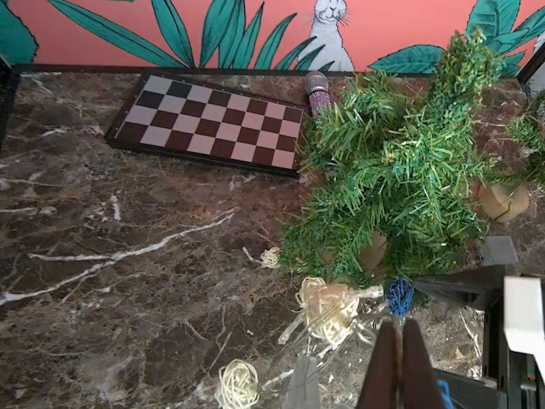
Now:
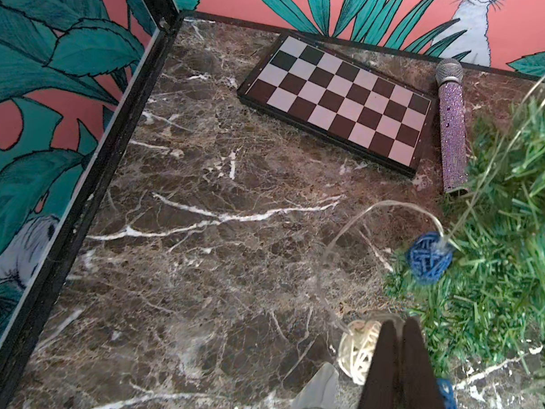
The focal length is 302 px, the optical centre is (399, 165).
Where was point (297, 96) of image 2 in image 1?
[171, 130]
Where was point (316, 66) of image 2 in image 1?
[186, 99]
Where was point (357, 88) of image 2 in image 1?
[231, 111]
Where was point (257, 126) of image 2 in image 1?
[135, 166]
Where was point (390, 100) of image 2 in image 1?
[265, 116]
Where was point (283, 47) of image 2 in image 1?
[147, 87]
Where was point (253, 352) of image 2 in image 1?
[175, 359]
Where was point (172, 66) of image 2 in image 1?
[18, 125]
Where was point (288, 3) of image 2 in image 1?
[144, 43]
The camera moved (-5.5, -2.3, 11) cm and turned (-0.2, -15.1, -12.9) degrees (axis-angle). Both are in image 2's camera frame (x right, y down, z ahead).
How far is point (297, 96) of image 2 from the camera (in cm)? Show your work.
Same point in image 1: (171, 130)
Lens distortion: small
Without the rotation = (171, 130) rotated by (0.2, 15.1, 12.9) degrees = (288, 99)
Shift in x = 288 - 297 = -9 px, too small to triangulate
Depth ~ 45.1 cm
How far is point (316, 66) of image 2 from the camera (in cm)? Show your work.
Same point in image 1: (186, 99)
Lens distortion: small, but non-square pixels can throw off triangulation
Depth ~ 48.4 cm
